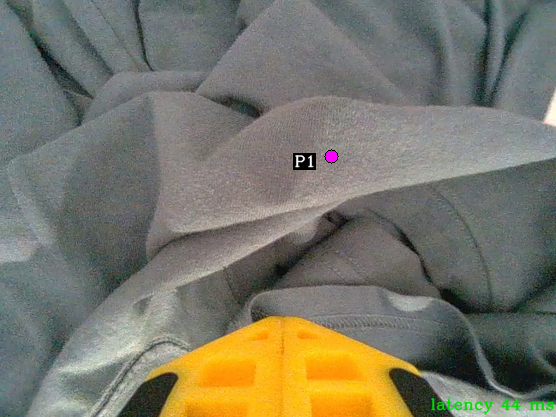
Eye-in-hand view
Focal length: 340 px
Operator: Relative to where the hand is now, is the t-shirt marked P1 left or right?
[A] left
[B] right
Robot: [B] right
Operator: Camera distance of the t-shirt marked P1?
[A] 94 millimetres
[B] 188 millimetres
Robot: [A] 94 millimetres
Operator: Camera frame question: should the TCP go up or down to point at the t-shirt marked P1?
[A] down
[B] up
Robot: [B] up
